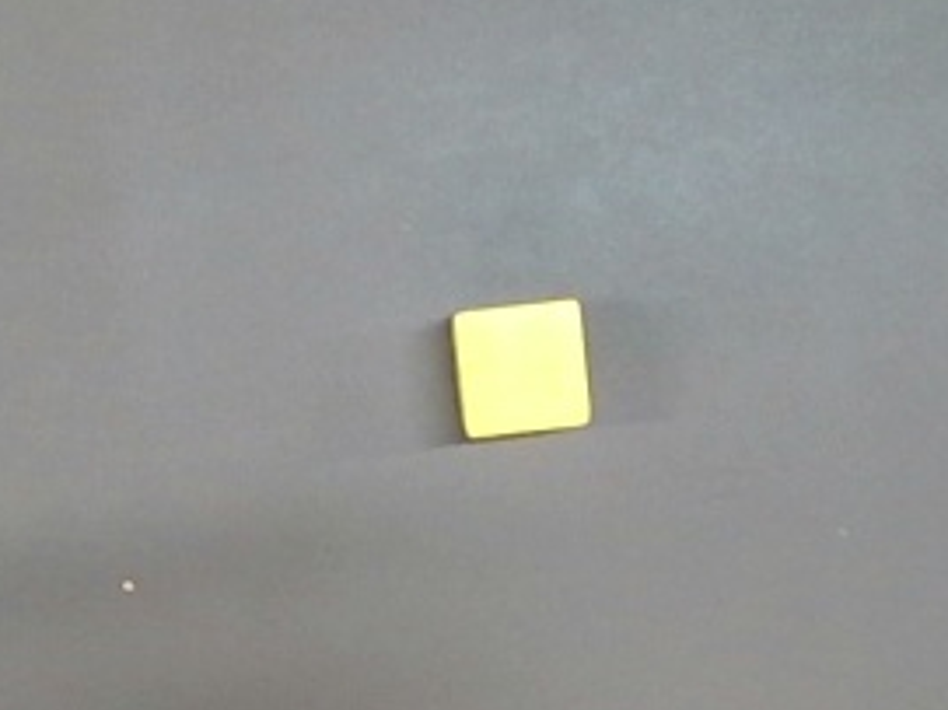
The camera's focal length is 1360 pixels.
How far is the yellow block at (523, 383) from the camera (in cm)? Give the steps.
Actual size ≈ 5.0 cm
Edges: (514, 304), (529, 433)
Size in pixels = sqrt((529 - 514)^2 + (433 - 304)^2) = 130 px
Depth = focal length * actual size / size in pixels = 1360 * 5.0 / 130 = 52.3 cm
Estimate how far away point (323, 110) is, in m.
0.563
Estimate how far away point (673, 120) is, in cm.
55.8
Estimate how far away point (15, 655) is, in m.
0.606
